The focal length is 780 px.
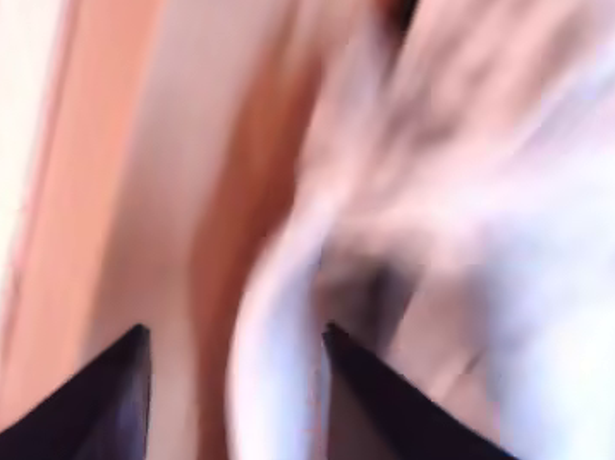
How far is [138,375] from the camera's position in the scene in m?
0.113

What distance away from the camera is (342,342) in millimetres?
125

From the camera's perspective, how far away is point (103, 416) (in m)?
0.097

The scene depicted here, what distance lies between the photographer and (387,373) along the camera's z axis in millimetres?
114

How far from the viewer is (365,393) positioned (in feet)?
0.351

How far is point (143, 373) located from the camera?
117 millimetres
